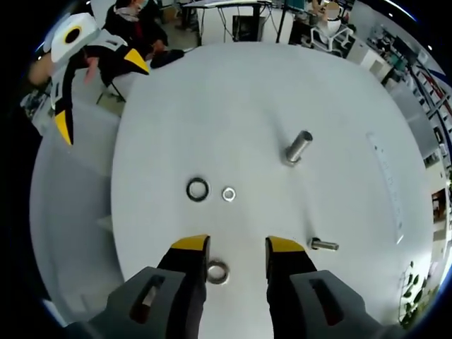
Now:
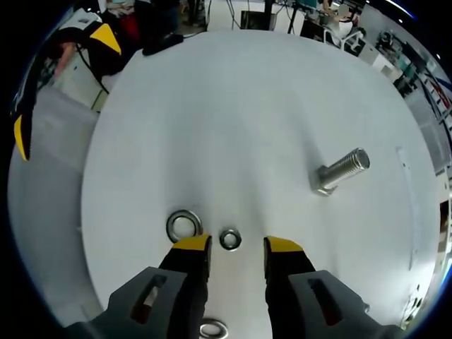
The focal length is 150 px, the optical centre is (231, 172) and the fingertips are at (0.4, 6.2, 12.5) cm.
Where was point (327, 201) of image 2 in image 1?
[293, 170]
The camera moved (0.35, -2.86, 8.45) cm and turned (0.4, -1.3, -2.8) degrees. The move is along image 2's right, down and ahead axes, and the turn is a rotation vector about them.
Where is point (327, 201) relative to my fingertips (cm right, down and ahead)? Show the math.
Match in image 1: (293, 170)
Lens distortion: too large to triangulate
Depth ≈ 13.1 cm
Right of the camera ≈ 9.9 cm
Down from the camera ≈ 3.0 cm
From the fingertips = (right, down, depth) - fingertips = (9.9, 3.0, 13.1) - (0.4, 6.2, 12.5) = (9.5, -3.2, 0.6) cm
Between the fingers? no
